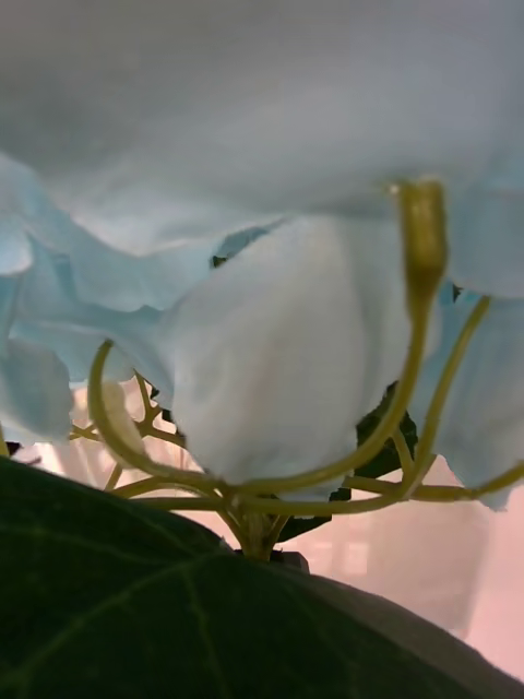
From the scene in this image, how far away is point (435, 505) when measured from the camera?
336mm

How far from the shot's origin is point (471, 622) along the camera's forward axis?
1.174 ft

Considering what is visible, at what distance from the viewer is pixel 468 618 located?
0.36 meters

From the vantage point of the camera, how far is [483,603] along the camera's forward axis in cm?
34.9

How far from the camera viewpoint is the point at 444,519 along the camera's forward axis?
13.24 inches

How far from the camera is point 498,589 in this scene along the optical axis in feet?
1.12

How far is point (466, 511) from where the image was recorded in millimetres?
329

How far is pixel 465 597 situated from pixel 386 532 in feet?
0.28

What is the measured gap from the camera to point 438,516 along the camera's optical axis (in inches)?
13.27

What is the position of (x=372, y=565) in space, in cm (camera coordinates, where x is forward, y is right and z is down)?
(37.1, 9.9, 18.8)

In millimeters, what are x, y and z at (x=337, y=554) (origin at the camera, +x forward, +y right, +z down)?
(377, 69, 182)

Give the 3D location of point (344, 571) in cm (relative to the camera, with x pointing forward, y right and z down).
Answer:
(38.2, 7.6, 20.0)

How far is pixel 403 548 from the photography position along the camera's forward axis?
0.36 metres
